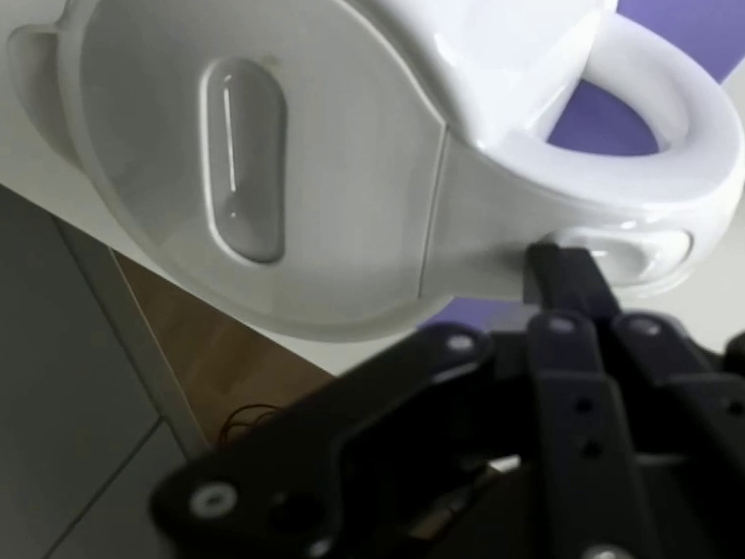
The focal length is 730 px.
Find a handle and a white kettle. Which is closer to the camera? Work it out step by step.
Handle: pixel (641, 69), depth ≈ 25.5 cm
White kettle: pixel (318, 52), depth ≈ 15.9 cm
Depths: 15.9 < 25.5
Closer to the camera: white kettle
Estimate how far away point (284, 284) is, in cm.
20.1
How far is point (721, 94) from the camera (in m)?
0.232
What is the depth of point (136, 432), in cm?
187.0
